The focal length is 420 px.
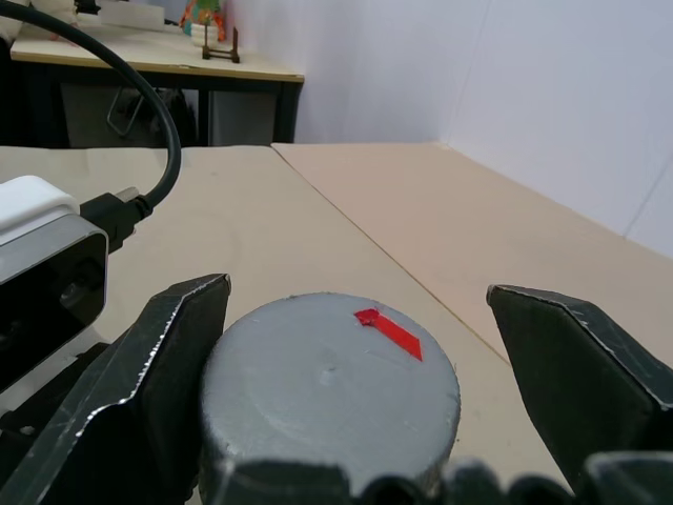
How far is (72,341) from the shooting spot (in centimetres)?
14.1

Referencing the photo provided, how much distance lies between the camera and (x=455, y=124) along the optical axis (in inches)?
31.36

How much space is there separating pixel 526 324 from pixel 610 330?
0.018 meters

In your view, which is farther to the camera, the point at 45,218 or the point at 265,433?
the point at 45,218

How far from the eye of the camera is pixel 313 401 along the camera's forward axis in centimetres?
6.5

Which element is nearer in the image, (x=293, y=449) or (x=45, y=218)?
(x=293, y=449)

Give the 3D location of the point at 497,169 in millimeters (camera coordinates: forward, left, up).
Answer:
(739, -298, 147)

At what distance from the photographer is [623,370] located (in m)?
0.061

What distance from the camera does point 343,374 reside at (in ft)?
0.226

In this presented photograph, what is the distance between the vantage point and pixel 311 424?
63mm

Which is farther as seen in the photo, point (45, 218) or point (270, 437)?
point (45, 218)

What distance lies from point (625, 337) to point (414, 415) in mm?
36

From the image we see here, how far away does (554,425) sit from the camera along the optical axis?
7.5 cm

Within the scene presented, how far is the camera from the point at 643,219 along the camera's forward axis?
562 millimetres

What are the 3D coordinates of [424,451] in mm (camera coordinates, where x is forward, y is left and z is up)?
(61, -14, -30)

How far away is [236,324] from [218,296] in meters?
0.010

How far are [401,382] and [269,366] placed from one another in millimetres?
23
